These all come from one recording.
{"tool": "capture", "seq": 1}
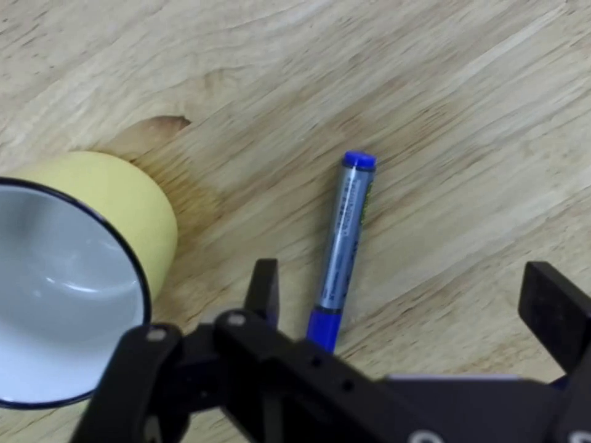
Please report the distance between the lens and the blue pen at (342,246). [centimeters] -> About 24.6 centimeters.
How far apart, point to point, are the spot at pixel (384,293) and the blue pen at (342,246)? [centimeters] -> About 5.4 centimeters.
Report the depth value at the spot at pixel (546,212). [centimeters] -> About 26.6 centimeters.
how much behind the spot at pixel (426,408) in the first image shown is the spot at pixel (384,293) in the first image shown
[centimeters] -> About 19.3 centimeters.
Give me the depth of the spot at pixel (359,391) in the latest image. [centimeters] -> About 8.3 centimeters.
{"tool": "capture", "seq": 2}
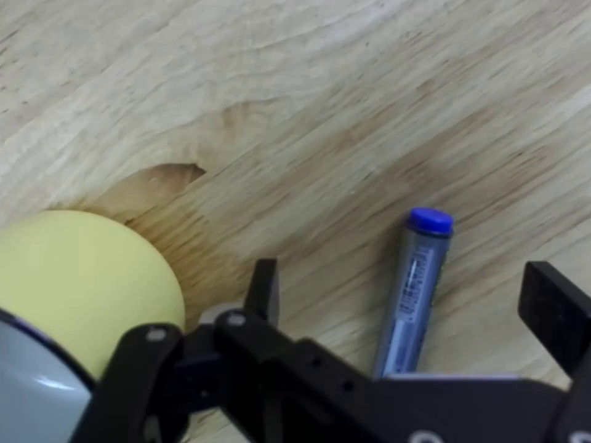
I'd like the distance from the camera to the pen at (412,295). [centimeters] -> About 17.6 centimeters.
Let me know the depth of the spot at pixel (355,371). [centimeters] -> About 8.9 centimeters.
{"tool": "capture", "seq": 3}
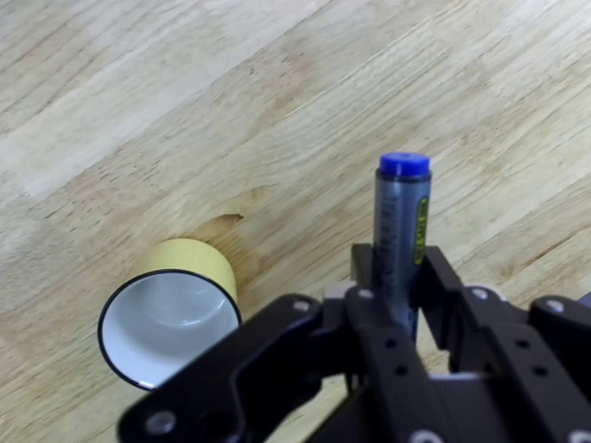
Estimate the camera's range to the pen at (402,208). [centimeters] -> About 14.8 centimeters.
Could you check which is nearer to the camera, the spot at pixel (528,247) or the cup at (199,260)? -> The cup at (199,260).
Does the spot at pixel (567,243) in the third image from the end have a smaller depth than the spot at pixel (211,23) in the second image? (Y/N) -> N.
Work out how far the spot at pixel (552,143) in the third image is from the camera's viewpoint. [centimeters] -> About 40.6 centimeters.
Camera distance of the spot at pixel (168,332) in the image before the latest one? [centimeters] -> About 11.0 centimeters.
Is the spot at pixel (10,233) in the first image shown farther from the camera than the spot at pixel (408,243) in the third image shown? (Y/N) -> Y.
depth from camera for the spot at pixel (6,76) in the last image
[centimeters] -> About 33.6 centimeters.
